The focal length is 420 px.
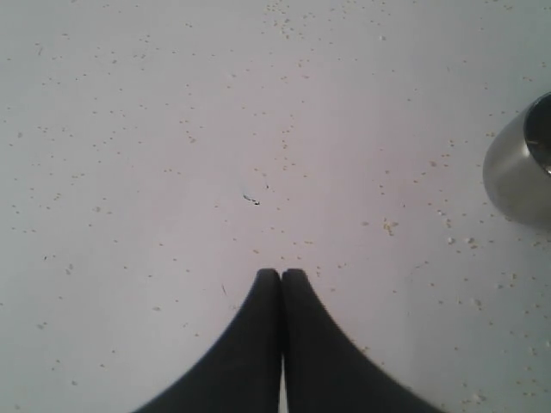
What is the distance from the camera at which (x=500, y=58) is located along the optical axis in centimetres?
35.9

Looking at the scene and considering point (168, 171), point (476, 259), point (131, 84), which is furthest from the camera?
point (131, 84)

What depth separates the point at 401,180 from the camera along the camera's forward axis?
0.331 meters

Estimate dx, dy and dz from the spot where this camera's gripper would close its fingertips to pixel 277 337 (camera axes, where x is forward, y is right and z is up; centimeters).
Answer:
(-3.3, -0.1, 0.1)

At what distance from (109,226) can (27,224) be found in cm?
7.1

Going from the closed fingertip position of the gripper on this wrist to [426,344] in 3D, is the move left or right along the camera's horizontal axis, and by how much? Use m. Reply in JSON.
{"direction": "right", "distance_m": 0.100}

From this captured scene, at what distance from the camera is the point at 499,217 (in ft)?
1.022

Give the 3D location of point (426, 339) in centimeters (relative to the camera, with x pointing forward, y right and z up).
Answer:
(28.7, 10.3, -10.2)

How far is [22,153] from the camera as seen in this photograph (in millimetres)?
379

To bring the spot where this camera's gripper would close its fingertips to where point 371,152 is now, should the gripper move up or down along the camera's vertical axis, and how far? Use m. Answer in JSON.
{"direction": "up", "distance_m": 0.060}

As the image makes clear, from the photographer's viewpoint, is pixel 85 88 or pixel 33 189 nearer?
pixel 33 189

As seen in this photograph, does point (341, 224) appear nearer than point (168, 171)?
Yes

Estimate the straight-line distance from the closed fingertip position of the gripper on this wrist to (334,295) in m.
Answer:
0.195

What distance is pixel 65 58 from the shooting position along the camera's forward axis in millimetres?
416

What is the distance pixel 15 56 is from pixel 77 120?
11.0 cm

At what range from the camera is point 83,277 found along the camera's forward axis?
12.99 inches

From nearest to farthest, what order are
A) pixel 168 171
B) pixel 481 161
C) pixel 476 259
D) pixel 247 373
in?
pixel 247 373
pixel 476 259
pixel 481 161
pixel 168 171

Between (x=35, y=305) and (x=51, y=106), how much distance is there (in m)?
0.181

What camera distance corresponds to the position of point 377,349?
0.944ft

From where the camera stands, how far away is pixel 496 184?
0.287 metres

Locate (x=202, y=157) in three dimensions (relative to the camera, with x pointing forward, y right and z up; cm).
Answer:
(35.8, -6.0, 2.5)

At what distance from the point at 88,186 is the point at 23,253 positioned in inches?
2.81

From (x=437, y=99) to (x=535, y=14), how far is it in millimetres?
121

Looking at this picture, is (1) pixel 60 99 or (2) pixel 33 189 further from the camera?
(1) pixel 60 99

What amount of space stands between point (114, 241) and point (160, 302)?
0.210ft

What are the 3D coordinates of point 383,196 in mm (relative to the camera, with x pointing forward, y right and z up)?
(327, 85, -7)

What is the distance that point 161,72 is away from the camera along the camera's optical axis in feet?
1.298
